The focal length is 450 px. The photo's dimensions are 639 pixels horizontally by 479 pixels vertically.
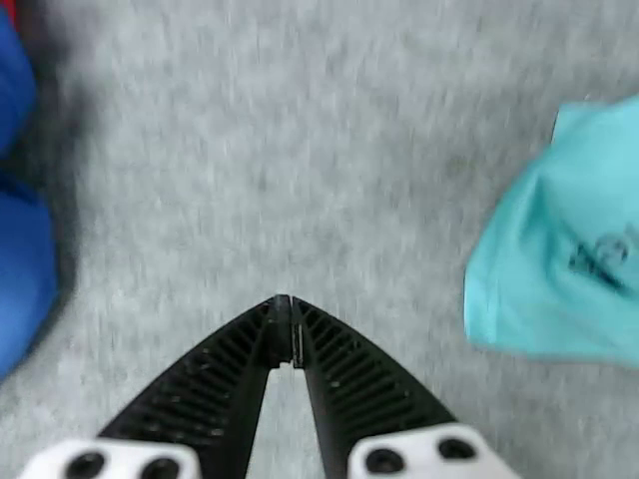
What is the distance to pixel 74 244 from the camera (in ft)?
0.770

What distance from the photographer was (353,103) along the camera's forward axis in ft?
0.744

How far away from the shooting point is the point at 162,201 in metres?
0.232

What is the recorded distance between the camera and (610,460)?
9.17 inches

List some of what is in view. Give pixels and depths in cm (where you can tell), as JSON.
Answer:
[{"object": "blue shirt", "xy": [20, 259], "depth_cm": 20.7}, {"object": "teal shirt", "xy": [559, 240]}]

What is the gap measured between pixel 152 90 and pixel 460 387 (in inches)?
8.56

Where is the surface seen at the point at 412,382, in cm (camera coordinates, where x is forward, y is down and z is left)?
(9.4, 3.1, -2.2)

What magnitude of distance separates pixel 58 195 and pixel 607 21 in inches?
11.30

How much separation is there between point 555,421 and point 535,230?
10.5 centimetres

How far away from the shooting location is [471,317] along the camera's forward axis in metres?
0.221

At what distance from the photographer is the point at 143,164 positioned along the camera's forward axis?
9.09 inches

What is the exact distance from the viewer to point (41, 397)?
0.789 feet

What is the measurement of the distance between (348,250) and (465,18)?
0.127 meters

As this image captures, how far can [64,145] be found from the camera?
231 millimetres

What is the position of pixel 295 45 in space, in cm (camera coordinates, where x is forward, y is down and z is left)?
(22.5, -9.4, 0.6)
